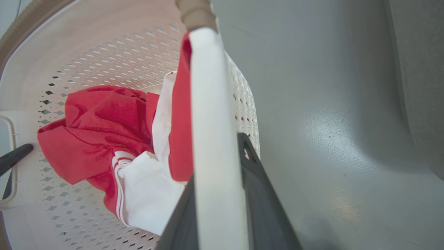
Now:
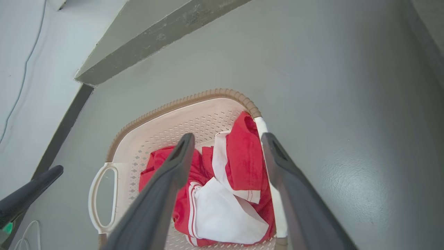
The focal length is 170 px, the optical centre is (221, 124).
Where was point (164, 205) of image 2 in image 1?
on the gripper
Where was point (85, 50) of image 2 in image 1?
out of view
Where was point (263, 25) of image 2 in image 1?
out of view
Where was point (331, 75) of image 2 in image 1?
out of view
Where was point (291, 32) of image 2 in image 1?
out of view
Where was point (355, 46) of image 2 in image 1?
out of view
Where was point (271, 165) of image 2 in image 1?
on the gripper
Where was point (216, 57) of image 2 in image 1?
out of view
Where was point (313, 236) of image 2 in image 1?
on the gripper
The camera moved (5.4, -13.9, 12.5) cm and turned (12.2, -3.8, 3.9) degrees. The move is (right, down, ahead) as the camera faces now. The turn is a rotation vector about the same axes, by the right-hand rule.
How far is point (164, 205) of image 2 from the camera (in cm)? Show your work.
Match in image 1: it moves with the camera, so can't triangulate
Depth by eye ≈ 6.7 cm
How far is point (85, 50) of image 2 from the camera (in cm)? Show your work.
Match in image 1: out of view, so can't triangulate
Depth by eye ≈ 65.0 cm
